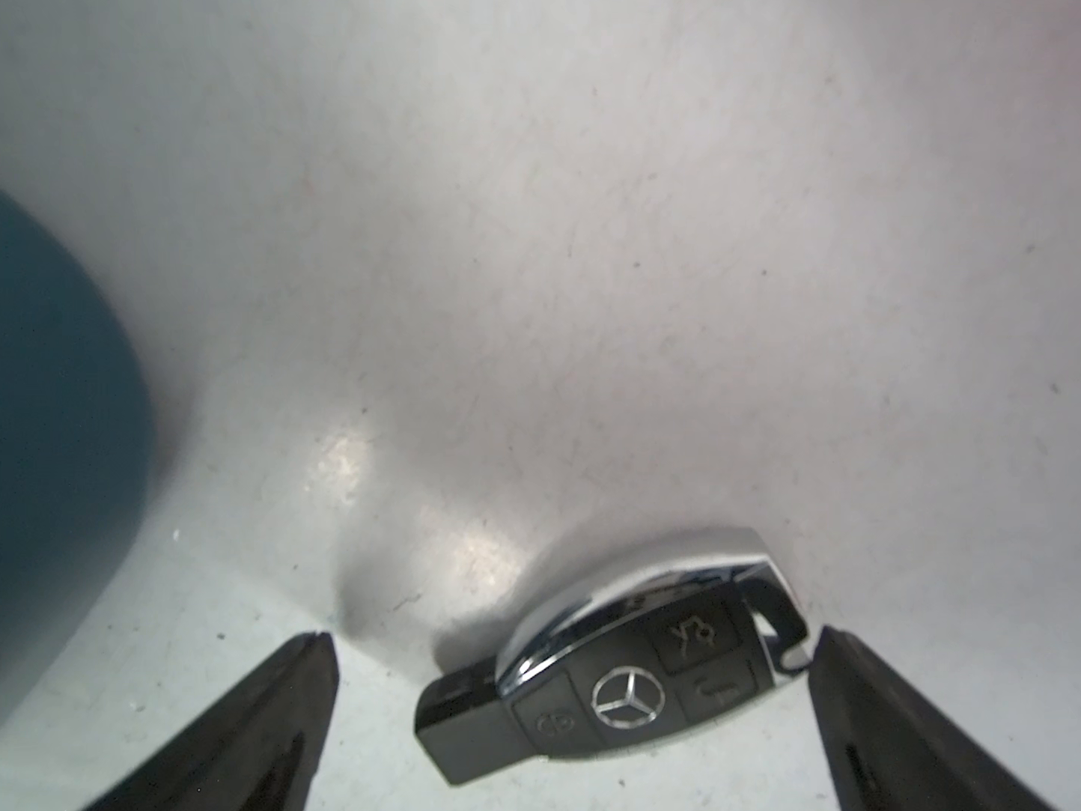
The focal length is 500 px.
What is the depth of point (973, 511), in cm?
9.7
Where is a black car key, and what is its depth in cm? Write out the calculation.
Pixel: (676, 634)
Edge pixels: (430, 756), (785, 579)
Apparent span = √((785 - 430)² + (756 - 579)²) = 397 px
Physical span ≈ 7.5 cm
Distance from the camera = focal length × physical span / apparent span = 500 × 7.5 / 397 = 9.4 cm
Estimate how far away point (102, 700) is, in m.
0.10
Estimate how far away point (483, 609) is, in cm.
10.1
